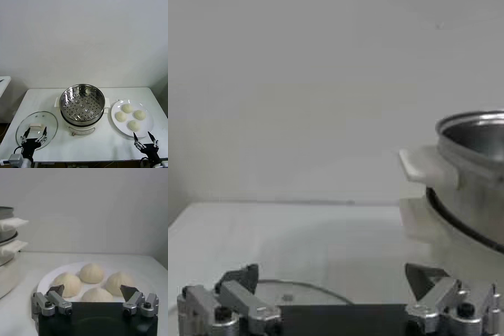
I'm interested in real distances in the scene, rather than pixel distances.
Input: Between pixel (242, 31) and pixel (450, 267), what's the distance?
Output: 496 mm
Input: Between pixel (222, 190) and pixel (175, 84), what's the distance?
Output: 215 mm
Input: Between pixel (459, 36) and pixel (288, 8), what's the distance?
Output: 285 mm
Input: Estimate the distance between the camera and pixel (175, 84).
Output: 644 mm
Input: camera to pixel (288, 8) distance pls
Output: 605 mm
